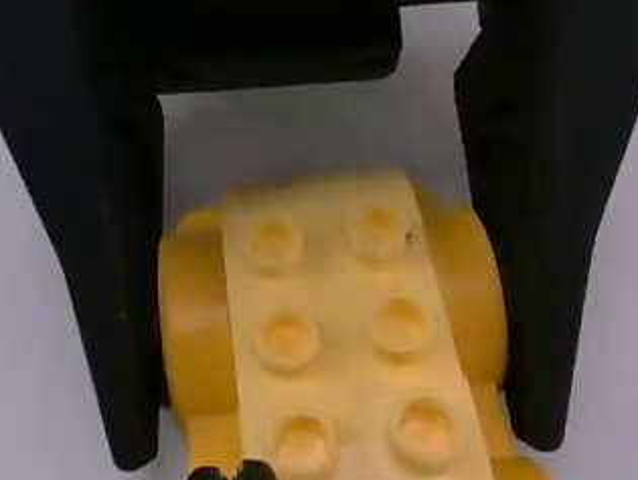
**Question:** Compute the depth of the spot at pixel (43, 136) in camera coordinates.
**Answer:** The spot at pixel (43, 136) sits about 10.8 centimetres away.

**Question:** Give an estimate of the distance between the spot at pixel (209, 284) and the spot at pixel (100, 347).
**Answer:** I'd say 1.9 centimetres.

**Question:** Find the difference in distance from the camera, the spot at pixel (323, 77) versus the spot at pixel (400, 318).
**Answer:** Something like 4.1 centimetres.

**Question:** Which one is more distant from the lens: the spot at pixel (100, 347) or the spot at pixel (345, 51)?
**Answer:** The spot at pixel (345, 51), it's more distant.

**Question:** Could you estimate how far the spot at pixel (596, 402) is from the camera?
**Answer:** The camera is 15.3 centimetres from the spot at pixel (596, 402).

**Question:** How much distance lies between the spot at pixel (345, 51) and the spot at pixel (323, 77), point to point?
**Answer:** Just about 0.9 centimetres.

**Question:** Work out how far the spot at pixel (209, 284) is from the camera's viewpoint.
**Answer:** Somewhere near 12.3 centimetres.

